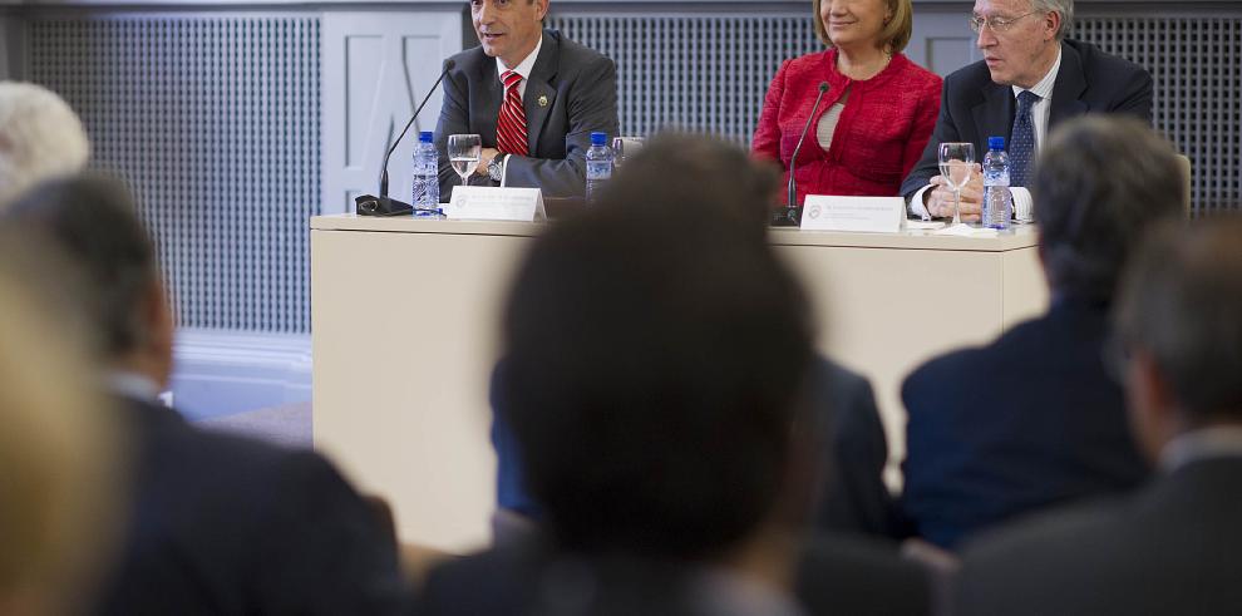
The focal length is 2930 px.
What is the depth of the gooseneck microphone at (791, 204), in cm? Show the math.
Opposite edges: (820, 83), (787, 225)
Actual size across the view ≈ 32.1 cm
Size in pixels = √((820 − 787)² + (225 − 83)²) = 146 px
Depth = focal length × actual size / size in pixels = 2930 × 32.1 / 146 = 644.2 cm
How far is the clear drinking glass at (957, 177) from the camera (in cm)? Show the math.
Opposite edges: (956, 142), (956, 226)
Actual size across the view ≈ 18.8 cm
Size in pixels = 226 − 142 = 84 px
Depth = focal length × actual size / size in pixels = 2930 × 18.8 / 84 = 655.8 cm
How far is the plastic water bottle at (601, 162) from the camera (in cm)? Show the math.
Opposite edges: (592, 132), (592, 197)
Actual size across the view ≈ 16.0 cm
Size in pixels = 197 − 132 = 65 px
Depth = focal length × actual size / size in pixels = 2930 × 16.0 / 65 = 721.2 cm
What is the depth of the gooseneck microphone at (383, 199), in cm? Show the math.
Opposite edges: (452, 60), (356, 214)
Actual size across the view ≈ 42.7 cm
Size in pixels = √((452 − 356)² + (214 − 60)²) = 181 px
Depth = focal length × actual size / size in pixels = 2930 × 42.7 / 181 = 691.2 cm
